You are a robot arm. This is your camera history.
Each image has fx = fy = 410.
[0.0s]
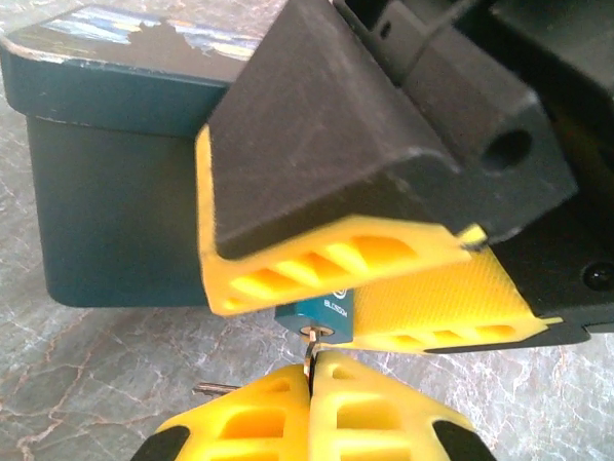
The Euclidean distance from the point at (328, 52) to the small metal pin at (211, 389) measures 15.2 cm.
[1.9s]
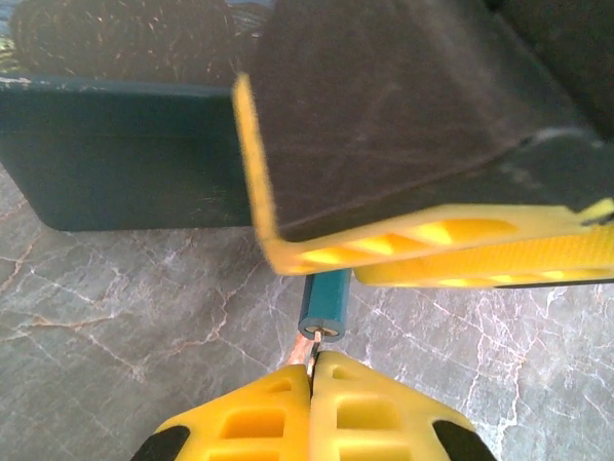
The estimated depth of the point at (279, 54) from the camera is 6.0 cm.
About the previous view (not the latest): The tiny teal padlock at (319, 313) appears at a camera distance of 9.6 cm.
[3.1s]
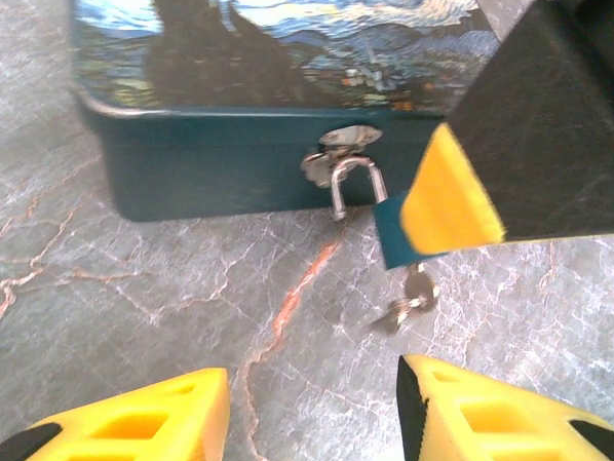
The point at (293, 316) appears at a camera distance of 17.7 cm.
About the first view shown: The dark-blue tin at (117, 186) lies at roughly 10.5 cm from the camera.
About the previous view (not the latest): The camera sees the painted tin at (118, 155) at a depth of 10.3 cm.
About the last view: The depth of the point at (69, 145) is 18.0 cm.
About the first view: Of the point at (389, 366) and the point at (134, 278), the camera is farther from the point at (389, 366).
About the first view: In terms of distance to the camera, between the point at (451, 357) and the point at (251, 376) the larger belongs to the point at (451, 357).
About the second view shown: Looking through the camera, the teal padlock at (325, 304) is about 9.5 cm away.
